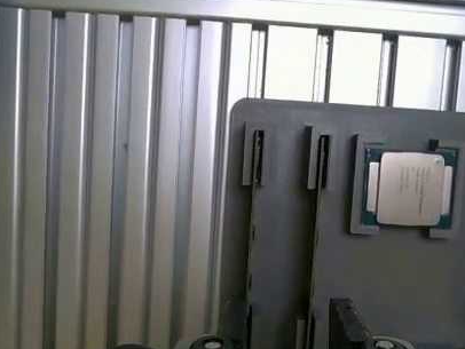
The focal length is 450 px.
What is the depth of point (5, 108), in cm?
27.1
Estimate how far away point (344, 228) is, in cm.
27.3
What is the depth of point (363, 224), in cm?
26.4
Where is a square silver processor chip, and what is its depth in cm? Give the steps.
Position in the image: (410, 176)
Edge pixels: (404, 224), (408, 152)
Size in the image = √((408 - 404)² + (224 - 152)²) = 72 px
Real size ≈ 4.2 cm
Distance = focal length × real size / size in the image = 450 × 4.2 / 72 = 26.2 cm
